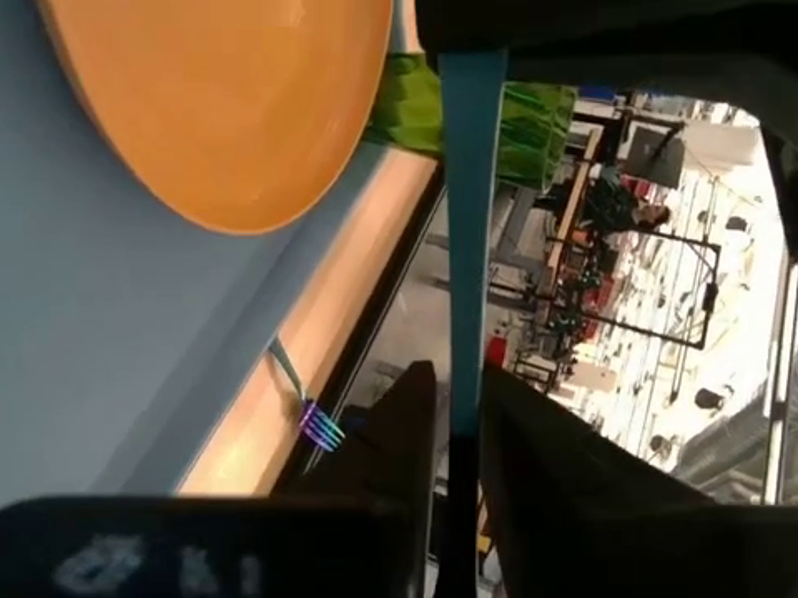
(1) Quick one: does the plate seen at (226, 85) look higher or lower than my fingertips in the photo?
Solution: higher
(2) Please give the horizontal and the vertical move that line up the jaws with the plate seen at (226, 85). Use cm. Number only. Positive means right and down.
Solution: (-9.4, -6.1)
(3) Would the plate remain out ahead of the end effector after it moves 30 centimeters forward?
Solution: nope
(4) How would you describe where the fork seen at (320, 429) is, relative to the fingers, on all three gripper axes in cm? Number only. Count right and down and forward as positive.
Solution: (-8.1, +23.6, +33.1)
